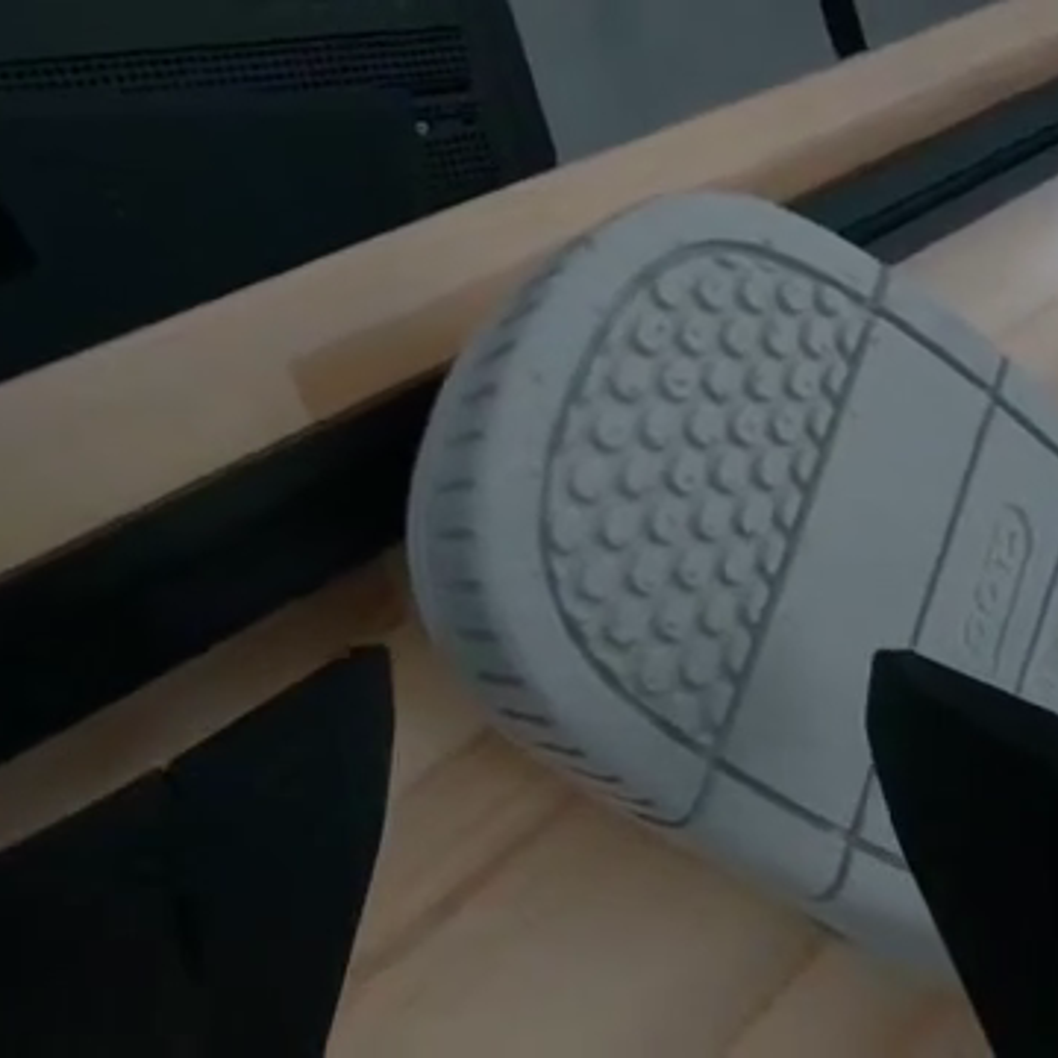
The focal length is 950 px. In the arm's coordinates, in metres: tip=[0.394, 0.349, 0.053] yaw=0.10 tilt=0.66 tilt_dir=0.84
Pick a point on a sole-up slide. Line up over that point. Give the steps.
Sole-up slide: at (777, 559)
Going straight down, the gripper lands at: (632, 703)
Gap right in the image ≈ 0.015 m
Gap up in the image ≈ 0.017 m
Image right, in the arm's axes = (cos(yaw), sin(yaw)) = (cos(0.10), sin(0.10)) = (0.995, 0.100)
Image up, in the arm's axes = (-sin(yaw), cos(yaw)) = (-0.100, 0.995)
Move = gap right × image right + gap up × image up = 0.015 × (0.995, 0.100) + 0.017 × (-0.100, 0.995) = (0.013, 0.018) m
New position = tip + move = (0.394, 0.349) + (0.013, 0.018) = (0.407, 0.367) m
Length of the move = √(0.013² + 0.018²) = 0.022 m
Lined up before moving (within 0.02 m)? 0.022 ≥ 0.02, so no
